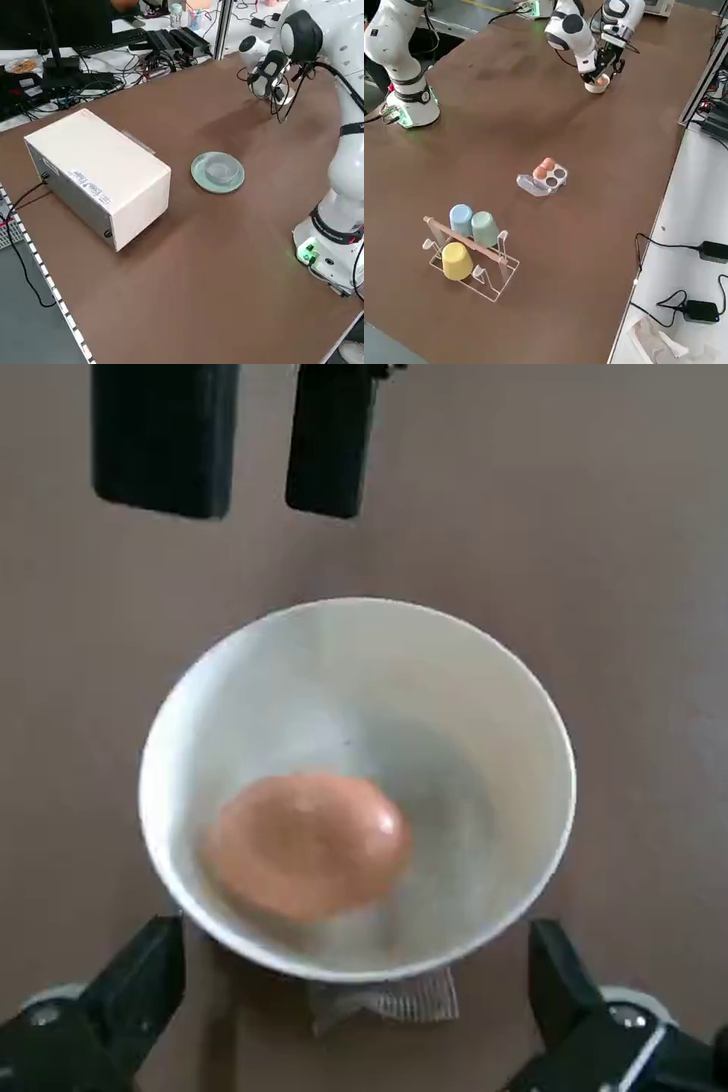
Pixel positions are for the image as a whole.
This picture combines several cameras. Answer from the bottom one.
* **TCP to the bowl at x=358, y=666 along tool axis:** 40 millimeters.
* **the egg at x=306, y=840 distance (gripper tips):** 27 millimeters.
